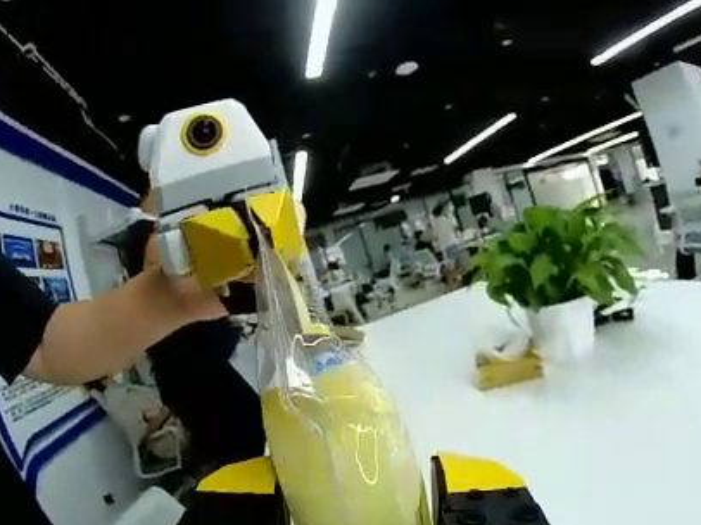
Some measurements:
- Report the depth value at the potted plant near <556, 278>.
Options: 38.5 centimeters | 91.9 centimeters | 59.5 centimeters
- 59.5 centimeters
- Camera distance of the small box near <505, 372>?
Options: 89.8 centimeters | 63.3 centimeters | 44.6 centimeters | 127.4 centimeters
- 63.3 centimeters
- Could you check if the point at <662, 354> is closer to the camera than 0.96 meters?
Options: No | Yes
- Yes
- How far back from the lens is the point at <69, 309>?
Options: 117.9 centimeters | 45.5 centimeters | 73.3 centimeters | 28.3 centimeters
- 28.3 centimeters
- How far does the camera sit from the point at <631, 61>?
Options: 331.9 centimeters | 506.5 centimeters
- 331.9 centimeters
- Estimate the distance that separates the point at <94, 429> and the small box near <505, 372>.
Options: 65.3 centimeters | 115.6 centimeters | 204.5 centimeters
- 204.5 centimeters
